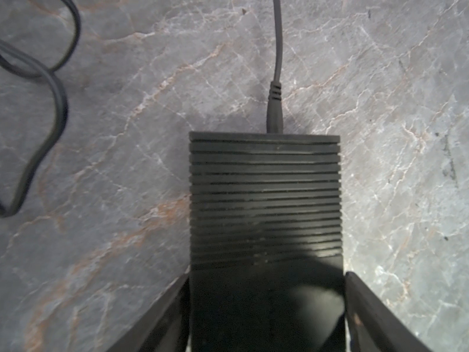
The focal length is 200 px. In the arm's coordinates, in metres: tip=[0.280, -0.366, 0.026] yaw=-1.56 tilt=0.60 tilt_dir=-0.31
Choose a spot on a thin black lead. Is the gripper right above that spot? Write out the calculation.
Thin black lead: at (277, 45)
Where the gripper would land: (257, 277)
Offset right in the picture ≈ 0.012 m
Offset up in the picture ≈ 0.122 m
Picture right, in the arm's axes = (cos(yaw), sin(yaw)) = (cos(-1.56), sin(-1.56)) = (0.011, -1.000)
Picture up, in the arm's axes = (-sin(yaw), cos(yaw)) = (1.000, 0.011)
Move = offset right · picture right + offset up · picture up = 0.012 · (0.011, -1.000) + 0.122 · (1.000, 0.011) = (0.122, -0.011) m
Target = tip + move = (0.280, -0.366) + (0.122, -0.011) = (0.402, -0.377) m
Length of the move = √(0.122² + (-0.011)²) = 0.122 m
Lined up (within 0.02 m)? 0.122 ≥ 0.02, so no
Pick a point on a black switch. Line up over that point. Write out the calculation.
Black switch: at (265, 195)
Where the gripper would land: (257, 277)
Offset right in the picture ≈ -0.002 m
Offset up in the picture ≈ 0.040 m
Picture right, in the arm's axes = (cos(yaw), sin(yaw)) = (cos(-1.56), sin(-1.56)) = (0.011, -1.000)
Picture up, in the arm's axes = (-sin(yaw), cos(yaw)) = (1.000, 0.011)
Move = offset right · picture right + offset up · picture up = -0.002 · (0.011, -1.000) + 0.040 · (1.000, 0.011) = (0.040, 0.002) m
Target = tip + move = (0.280, -0.366) + (0.040, 0.002) = (0.320, -0.364) m
Length of the move = √(0.040² + 0.002²) = 0.040 m
Lined up before the move (within 0.02 m)? 0.040 ≥ 0.02, so no
